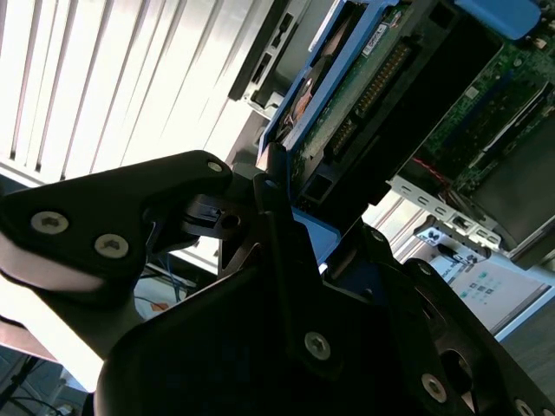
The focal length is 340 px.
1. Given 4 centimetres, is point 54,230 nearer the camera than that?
no
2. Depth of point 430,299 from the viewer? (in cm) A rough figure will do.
roughly 11 centimetres
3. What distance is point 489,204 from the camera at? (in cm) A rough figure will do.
roughly 45 centimetres
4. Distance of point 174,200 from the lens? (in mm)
roughly 98 millimetres
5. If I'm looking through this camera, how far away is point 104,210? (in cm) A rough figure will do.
roughly 8 centimetres
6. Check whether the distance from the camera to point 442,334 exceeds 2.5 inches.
yes
